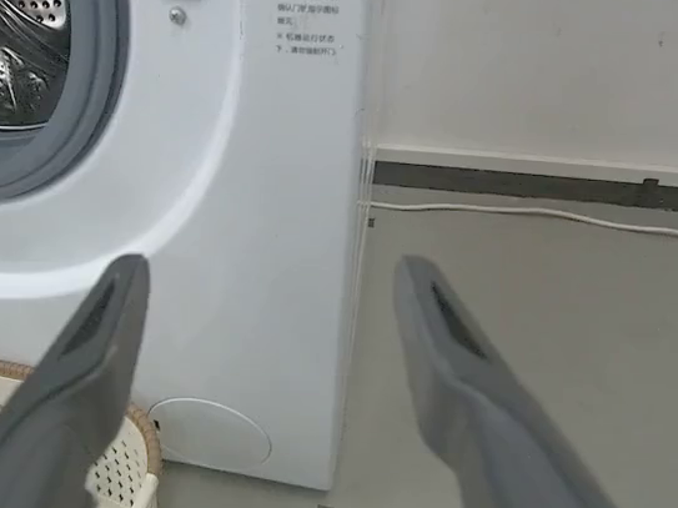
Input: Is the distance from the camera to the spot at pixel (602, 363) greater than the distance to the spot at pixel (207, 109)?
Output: yep
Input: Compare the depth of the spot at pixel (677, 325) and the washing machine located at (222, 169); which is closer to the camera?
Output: washing machine located at (222, 169)
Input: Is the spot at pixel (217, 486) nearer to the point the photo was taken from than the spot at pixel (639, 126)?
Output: yep
